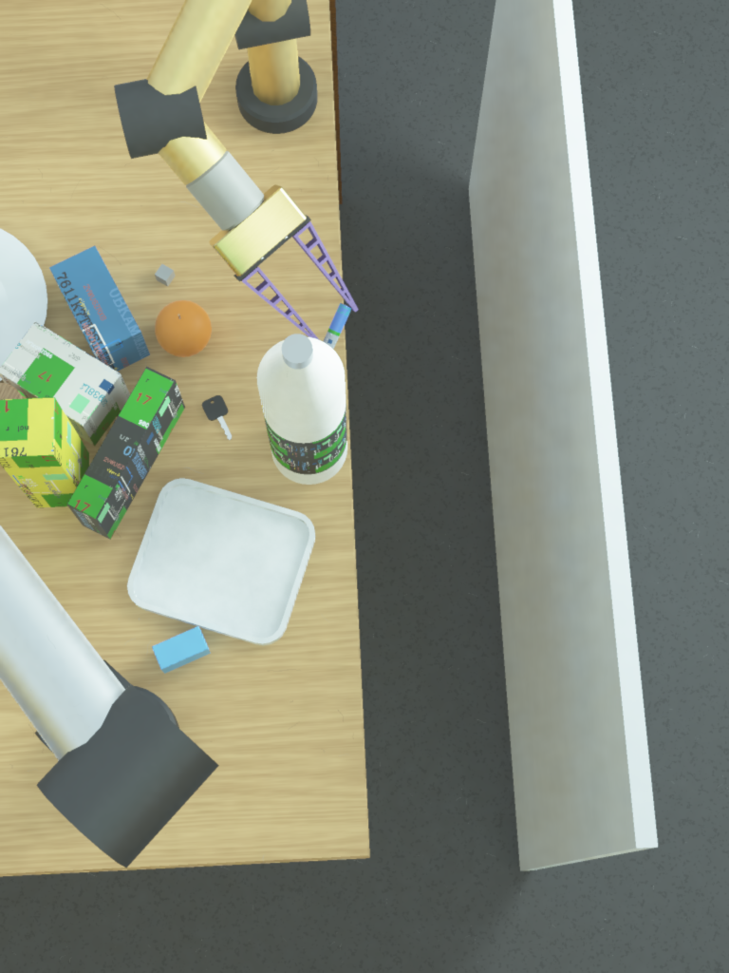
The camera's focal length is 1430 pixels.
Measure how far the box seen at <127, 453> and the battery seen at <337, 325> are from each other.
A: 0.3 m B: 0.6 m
A
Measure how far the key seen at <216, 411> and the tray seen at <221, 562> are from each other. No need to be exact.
0.2 m
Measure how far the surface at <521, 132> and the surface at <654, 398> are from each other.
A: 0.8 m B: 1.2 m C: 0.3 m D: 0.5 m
A
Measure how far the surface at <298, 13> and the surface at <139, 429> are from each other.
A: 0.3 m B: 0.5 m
B
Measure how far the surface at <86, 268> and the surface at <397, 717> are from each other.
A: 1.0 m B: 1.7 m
A
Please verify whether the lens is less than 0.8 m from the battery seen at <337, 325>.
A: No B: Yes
A
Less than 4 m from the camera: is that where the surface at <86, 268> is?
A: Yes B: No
A
